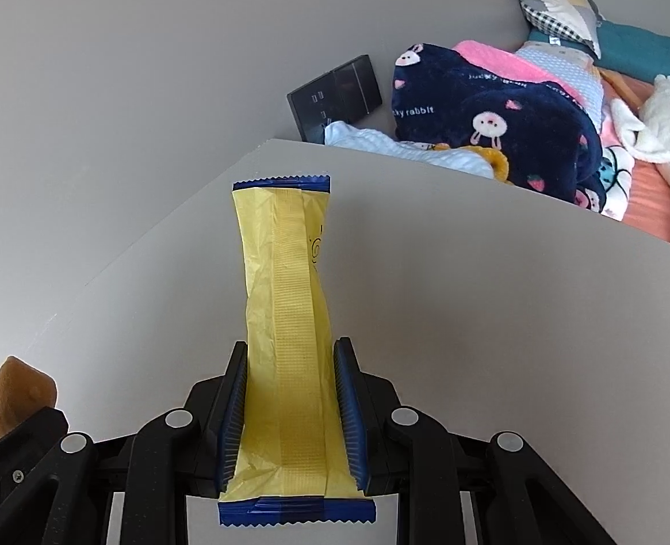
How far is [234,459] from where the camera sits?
0.080 meters

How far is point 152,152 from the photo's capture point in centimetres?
29.4

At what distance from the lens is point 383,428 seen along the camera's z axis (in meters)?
0.079

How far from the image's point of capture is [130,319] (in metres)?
0.236

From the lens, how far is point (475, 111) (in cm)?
38.2

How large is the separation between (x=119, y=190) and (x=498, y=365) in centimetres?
33.2

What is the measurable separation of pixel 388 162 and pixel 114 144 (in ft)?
0.818

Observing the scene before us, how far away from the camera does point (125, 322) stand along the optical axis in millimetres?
235

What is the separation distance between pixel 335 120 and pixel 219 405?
0.444 metres

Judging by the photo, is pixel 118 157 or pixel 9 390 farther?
pixel 118 157

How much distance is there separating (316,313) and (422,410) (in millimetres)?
77

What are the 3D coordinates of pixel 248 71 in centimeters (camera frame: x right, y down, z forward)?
(-9.0, -22.3, 33.7)

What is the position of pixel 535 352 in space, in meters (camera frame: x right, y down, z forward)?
(0.100, 0.039, 0.152)

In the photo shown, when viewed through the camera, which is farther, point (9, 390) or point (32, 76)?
point (32, 76)

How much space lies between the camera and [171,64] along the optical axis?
0.887 ft

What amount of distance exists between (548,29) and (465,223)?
1550 mm

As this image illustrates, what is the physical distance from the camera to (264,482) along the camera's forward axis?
0.085 meters

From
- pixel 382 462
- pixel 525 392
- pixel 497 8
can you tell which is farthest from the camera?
pixel 497 8

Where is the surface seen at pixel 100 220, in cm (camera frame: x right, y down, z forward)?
(-21.9, -4.9, 27.7)

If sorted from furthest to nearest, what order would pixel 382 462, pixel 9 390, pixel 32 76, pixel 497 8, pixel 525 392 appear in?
pixel 497 8, pixel 32 76, pixel 525 392, pixel 9 390, pixel 382 462

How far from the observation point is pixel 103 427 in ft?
0.566

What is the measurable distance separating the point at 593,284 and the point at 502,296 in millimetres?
61

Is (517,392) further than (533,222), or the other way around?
(533,222)
